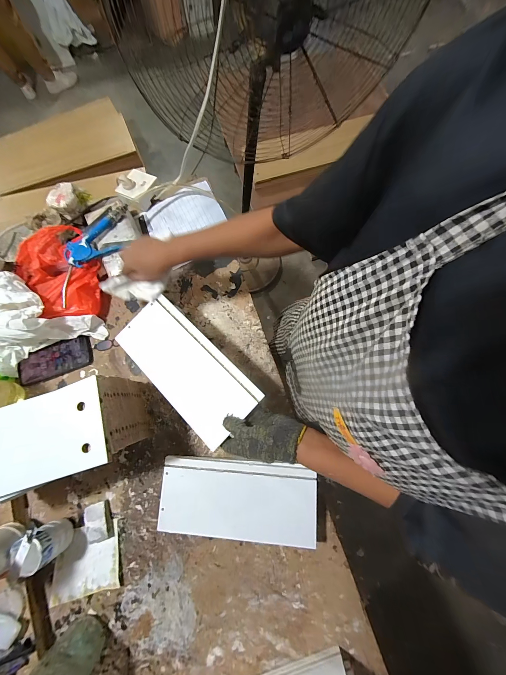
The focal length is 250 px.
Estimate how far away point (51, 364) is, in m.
0.614
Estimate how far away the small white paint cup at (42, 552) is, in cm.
50.2
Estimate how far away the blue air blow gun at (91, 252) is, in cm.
62.5
